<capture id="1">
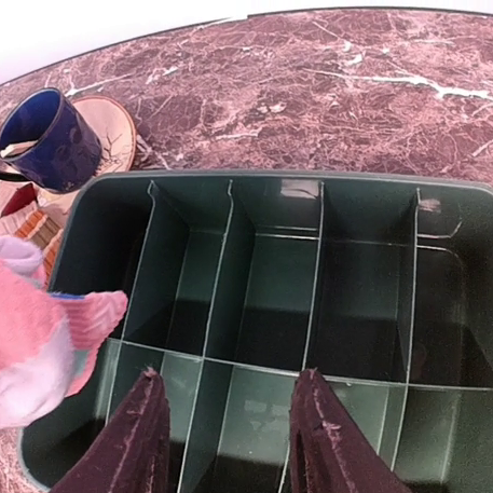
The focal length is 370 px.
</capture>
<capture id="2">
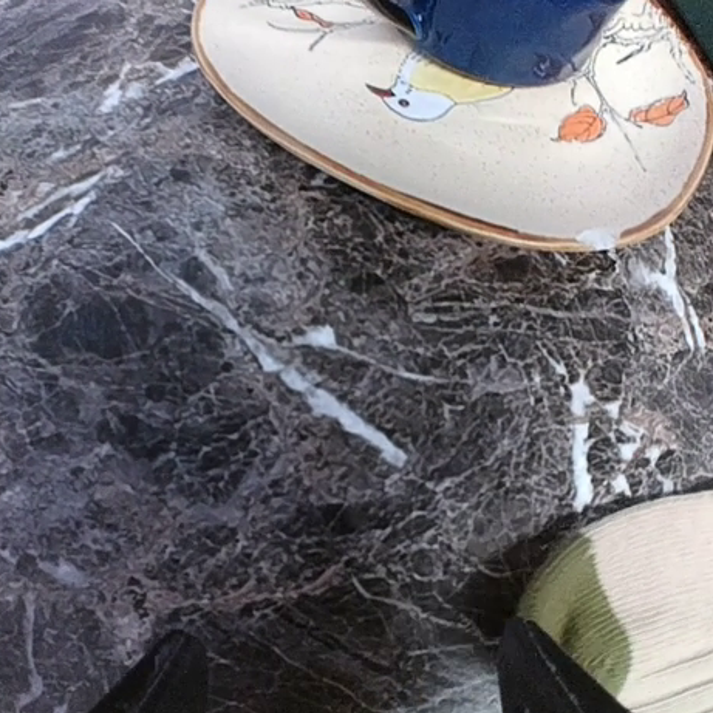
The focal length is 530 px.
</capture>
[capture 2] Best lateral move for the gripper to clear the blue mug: left.
